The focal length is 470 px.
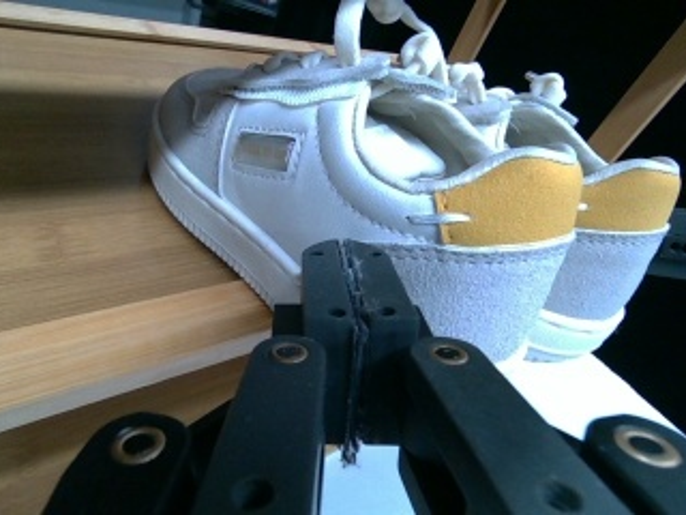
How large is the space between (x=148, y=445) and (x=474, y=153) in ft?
0.401

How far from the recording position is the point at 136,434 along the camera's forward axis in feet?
0.192

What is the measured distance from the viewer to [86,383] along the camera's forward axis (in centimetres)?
10.6

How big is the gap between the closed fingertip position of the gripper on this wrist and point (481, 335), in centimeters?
4.7

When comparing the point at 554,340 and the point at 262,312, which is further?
the point at 554,340

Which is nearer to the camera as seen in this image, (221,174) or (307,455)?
(307,455)

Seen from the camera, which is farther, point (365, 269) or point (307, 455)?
point (365, 269)

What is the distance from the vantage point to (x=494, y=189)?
11.2 centimetres

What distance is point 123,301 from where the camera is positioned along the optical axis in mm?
128

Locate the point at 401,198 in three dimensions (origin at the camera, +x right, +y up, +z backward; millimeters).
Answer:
(14, 15, -117)

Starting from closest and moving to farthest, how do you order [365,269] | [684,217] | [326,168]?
[365,269] → [326,168] → [684,217]

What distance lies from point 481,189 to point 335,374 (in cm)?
5.8

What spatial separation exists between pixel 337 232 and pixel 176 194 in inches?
2.53

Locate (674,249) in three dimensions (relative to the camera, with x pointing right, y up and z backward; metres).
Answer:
(0.114, 0.003, -0.170)

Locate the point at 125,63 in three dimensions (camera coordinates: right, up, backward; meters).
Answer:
(-0.112, 0.100, -0.231)

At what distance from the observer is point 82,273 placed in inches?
5.12

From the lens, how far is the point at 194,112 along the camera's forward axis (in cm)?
15.2

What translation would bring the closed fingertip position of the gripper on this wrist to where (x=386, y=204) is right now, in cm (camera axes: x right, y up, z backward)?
(1.1, 2.1, -0.5)

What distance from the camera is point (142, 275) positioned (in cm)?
13.8

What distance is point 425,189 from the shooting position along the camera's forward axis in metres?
0.115

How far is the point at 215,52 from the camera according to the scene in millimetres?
283

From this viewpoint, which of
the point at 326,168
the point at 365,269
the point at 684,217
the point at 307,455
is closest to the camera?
the point at 307,455

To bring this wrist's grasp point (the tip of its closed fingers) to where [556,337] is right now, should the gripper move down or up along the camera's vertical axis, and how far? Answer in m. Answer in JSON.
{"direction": "down", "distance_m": 0.023}

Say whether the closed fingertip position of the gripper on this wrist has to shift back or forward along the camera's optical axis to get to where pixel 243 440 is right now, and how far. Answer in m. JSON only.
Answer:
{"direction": "back", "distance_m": 0.059}

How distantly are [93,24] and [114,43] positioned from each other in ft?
0.052

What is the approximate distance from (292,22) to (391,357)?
1610 mm
